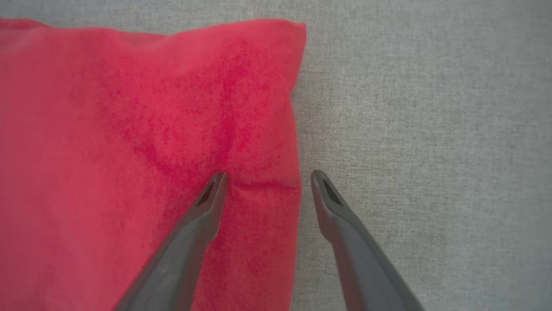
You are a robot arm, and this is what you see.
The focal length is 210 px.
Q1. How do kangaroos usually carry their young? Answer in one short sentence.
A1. Mother kangaroos carry their young in a pouch on their belly.

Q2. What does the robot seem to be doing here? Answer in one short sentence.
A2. It seems to be handling or folding a piece of cloth.

Q3. How far off is the spot at pixel column 254, row 146 from whoever took this picture in cm? Answer in JSON.
A3. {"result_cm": 11.1}

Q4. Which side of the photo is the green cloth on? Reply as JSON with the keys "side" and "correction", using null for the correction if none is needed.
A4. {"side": "left", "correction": "The cloth is red, not green."}

Q5. What depth does the camera see the spot @ column 130, row 150 at in cm? Answer in JSON.
A5. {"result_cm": 11.6}

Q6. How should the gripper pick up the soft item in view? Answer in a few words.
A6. Pinch its edge gently.

